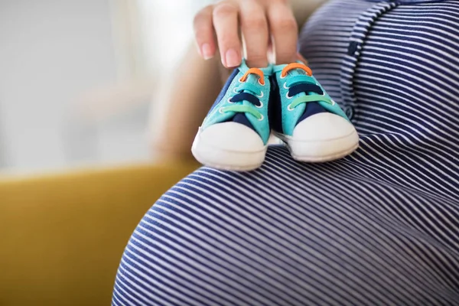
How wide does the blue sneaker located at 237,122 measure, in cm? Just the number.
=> 4.6
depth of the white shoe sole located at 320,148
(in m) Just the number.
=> 0.524
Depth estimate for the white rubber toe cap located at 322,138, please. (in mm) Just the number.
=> 523
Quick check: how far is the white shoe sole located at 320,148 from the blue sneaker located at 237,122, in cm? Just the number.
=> 6.2
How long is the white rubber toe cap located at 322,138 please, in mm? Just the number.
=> 53
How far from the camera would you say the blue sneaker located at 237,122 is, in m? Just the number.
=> 0.529
